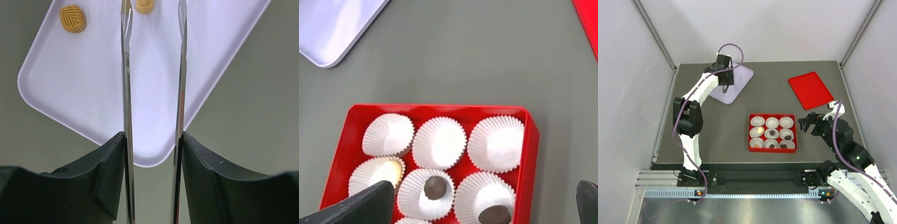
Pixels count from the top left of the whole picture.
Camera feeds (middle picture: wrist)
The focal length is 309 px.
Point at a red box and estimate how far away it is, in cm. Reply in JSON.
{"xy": [527, 190], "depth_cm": 34.7}
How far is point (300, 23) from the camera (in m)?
0.599
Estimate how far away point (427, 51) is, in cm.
47.8
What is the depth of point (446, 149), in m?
0.393
